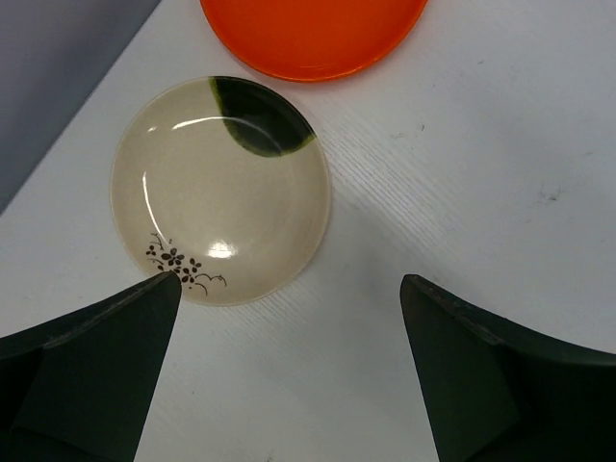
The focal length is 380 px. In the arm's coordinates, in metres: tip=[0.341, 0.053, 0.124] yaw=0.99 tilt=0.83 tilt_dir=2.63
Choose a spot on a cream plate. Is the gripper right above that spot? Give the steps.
Cream plate: pixel (221, 188)
Going straight down, the gripper lands at: (309, 253)
Gap right in the picture ≈ -0.062 m
Gap up in the picture ≈ 0.045 m
Picture right, in the arm's axes = (cos(yaw), sin(yaw)) = (cos(0.99), sin(0.99)) = (0.549, 0.836)
Picture up, in the arm's axes = (-sin(yaw), cos(yaw)) = (-0.836, 0.549)
Move = gap right × picture right + gap up × picture up = -0.062 × (0.549, 0.836) + 0.045 × (-0.836, 0.549) = (-0.072, -0.027) m
Goal = tip + move = (0.341, 0.053) + (-0.072, -0.027) = (0.269, 0.026) m
Length of the move = √((-0.072)² + (-0.027)²) = 0.077 m
Lined up (within 0.02 m)? 0.077 ≥ 0.02, so no
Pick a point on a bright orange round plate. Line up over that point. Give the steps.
Bright orange round plate: pixel (298, 40)
Going straight down, the gripper lands at: (309, 253)
Gap right in the picture ≈ -0.008 m
Gap up in the picture ≈ 0.140 m
Picture right, in the arm's axes = (cos(yaw), sin(yaw)) = (cos(0.99), sin(0.99)) = (0.549, 0.836)
Picture up, in the arm's axes = (-sin(yaw), cos(yaw)) = (-0.836, 0.549)
Move = gap right × picture right + gap up × picture up = -0.008 × (0.549, 0.836) + 0.140 × (-0.836, 0.549) = (-0.121, 0.070) m
Goal = tip + move = (0.341, 0.053) + (-0.121, 0.070) = (0.220, 0.123) m
Length of the move = √((-0.121)² + 0.070²) = 0.140 m
Lined up already (within 0.02 m)? 0.140 ≥ 0.02, so no
